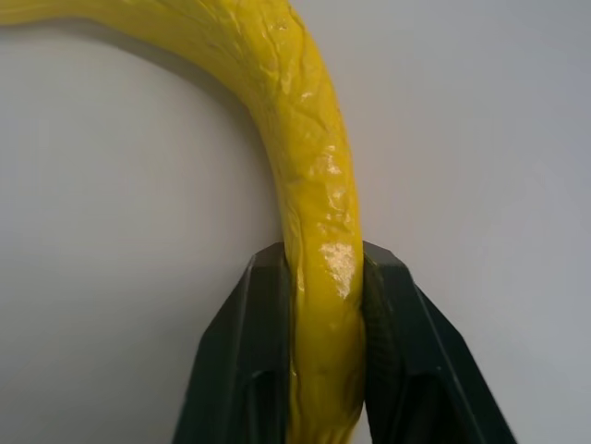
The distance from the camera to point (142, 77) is 112 mm.
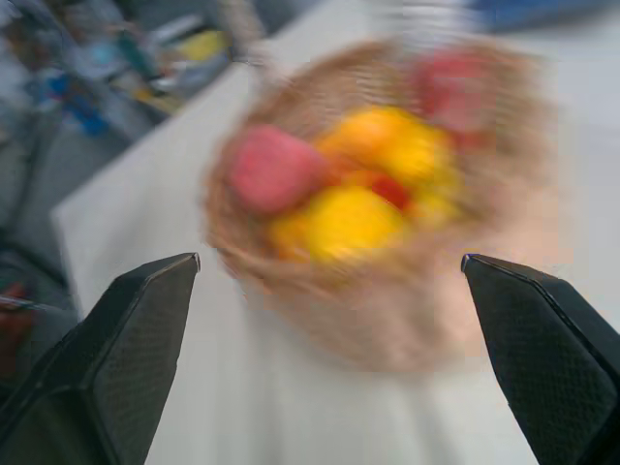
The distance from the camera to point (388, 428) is 200 mm.
